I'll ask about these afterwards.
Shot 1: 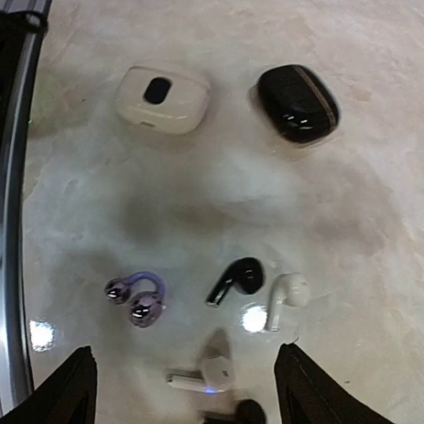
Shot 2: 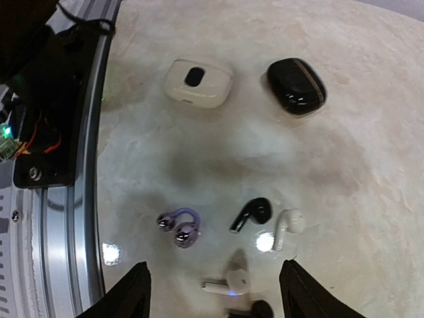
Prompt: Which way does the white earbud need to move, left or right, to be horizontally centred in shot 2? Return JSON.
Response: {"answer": "left"}

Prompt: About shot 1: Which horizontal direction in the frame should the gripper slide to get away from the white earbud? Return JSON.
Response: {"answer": "left"}

